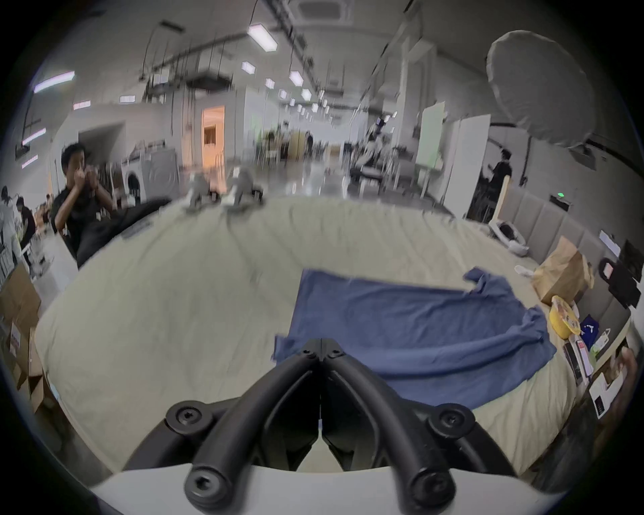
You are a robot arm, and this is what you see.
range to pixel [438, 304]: 0.34 metres.
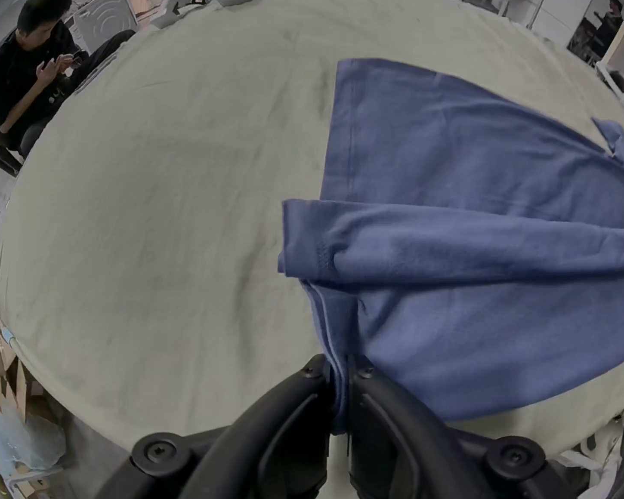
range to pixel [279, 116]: 0.18 metres.
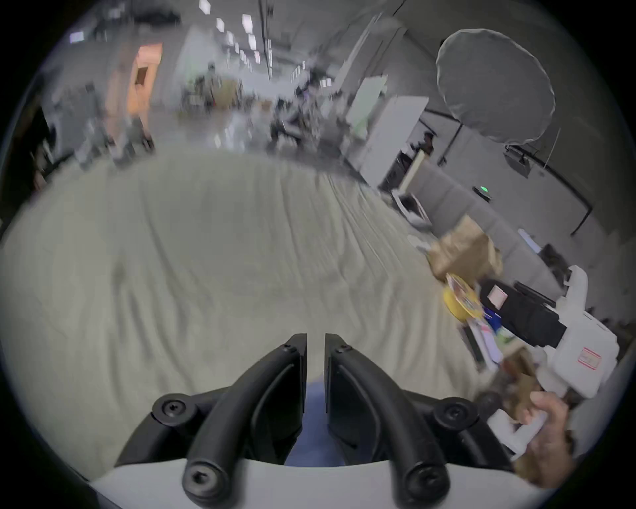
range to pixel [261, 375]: 0.06 metres.
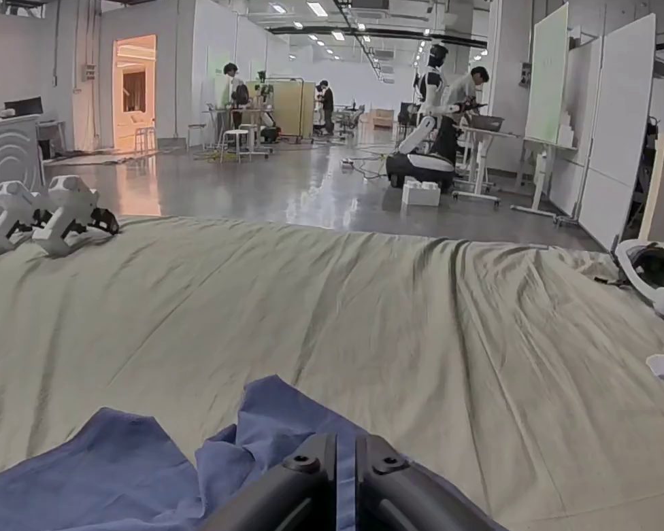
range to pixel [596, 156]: 2.60 metres.
